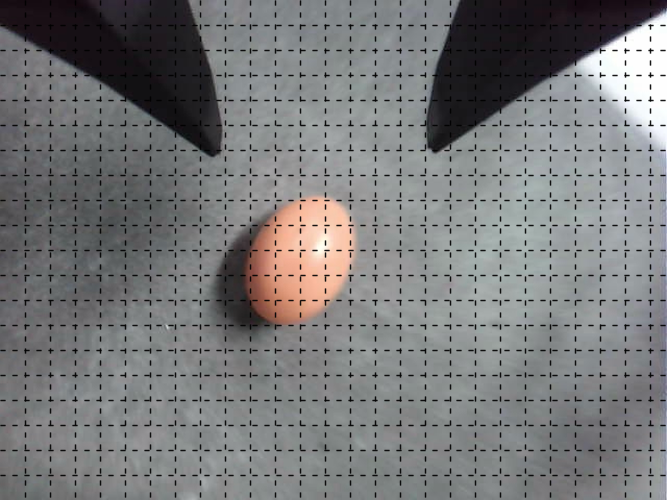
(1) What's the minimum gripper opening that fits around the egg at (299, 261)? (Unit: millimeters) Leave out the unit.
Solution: 58
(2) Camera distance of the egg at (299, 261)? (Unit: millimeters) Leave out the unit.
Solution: 190
